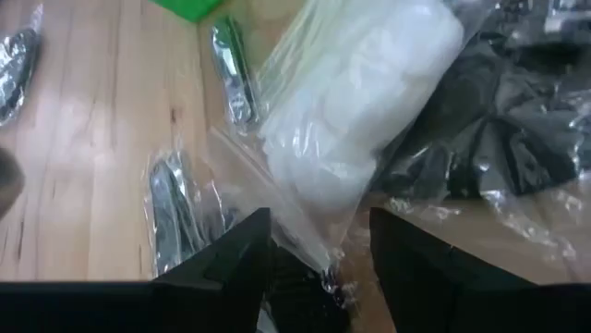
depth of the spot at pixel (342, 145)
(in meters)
Around 0.096 m

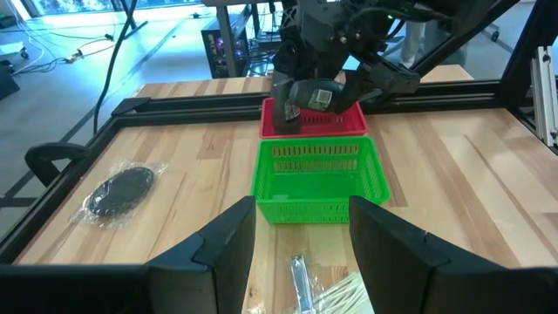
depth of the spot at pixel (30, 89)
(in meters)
Around 2.781 m

